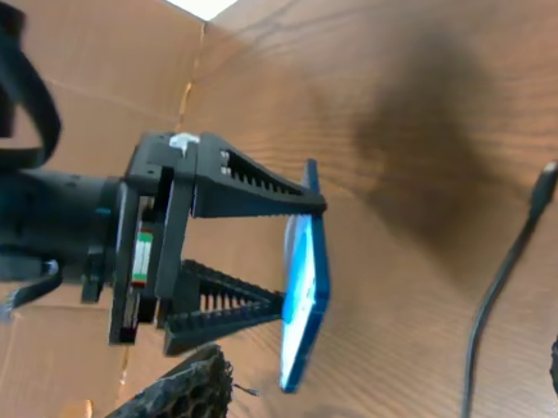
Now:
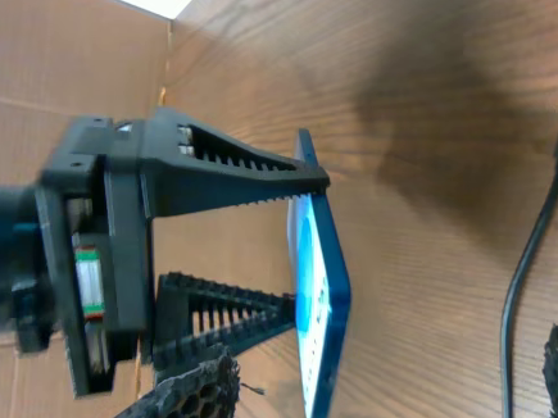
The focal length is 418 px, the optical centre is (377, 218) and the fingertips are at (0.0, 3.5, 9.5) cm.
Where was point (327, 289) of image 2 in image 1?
[313, 287]
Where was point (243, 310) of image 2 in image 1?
[241, 299]
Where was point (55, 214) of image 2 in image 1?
[130, 205]
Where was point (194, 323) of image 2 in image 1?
[201, 303]
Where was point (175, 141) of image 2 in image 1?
[218, 163]
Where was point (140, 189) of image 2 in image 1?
[193, 196]
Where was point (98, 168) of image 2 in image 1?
[164, 176]
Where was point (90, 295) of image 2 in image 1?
[139, 266]
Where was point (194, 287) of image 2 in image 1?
[204, 274]
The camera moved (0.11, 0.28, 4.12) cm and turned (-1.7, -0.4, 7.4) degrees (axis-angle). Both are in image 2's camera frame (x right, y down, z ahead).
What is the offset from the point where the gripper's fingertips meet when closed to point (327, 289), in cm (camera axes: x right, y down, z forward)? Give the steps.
Same point in image 1: (313, 287)
Lens distortion: small
Without the rotation = (313, 287) rotated by (1.7, 0.4, -7.4) degrees = (325, 282)
Disparity in y = 282 - 289 = -7 px, too small to triangulate
Estimated depth ~ 13.8 cm
Right of the camera = (x - centre x) * depth / focal length = (327 - 377) * 13.8 / 418 = -1.7 cm
Down from the camera = (y - centre y) * depth / focal length = (289 - 218) * 13.8 / 418 = 2.3 cm
From the fingertips = (right, down, depth) - fingertips = (-1.7, 2.3, 13.8) - (0.0, 3.5, 9.5) = (-1.7, -1.2, 4.3) cm
Would closing now pinch that exact spot? no
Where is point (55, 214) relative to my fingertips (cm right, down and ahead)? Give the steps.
Same point in image 1: (130, 205)
Lens distortion: small
Without the rotation = (130, 205) rotated by (1.7, 0.4, -7.4) degrees = (133, 224)
Disparity in x = 133 - 55 = 78 px
Pixels from centre = 133 - 377 = -244 px
Depth = (focal length * move right - pixels from centre * move ahead) / disparity = (418 * 0.11 - (-244) * 4.12) / 78 = (45.98 - (-1005.28)) / 78 = 1051.26 / 78 = 13.5 cm
Right of the camera = (x - centre x) * depth / focal length = (55 - 377) * 13.5 / 418 = -10.4 cm
Down from the camera = (y - centre y) * depth / focal length = (214 - 218) * 13.5 / 418 = -0.1 cm
From the fingertips = (right, down, depth) - fingertips = (-10.4, -0.1, 13.5) - (0.0, 3.5, 9.5) = (-10.4, -3.6, 4.0) cm
Would closing now pinch that exact spot? no
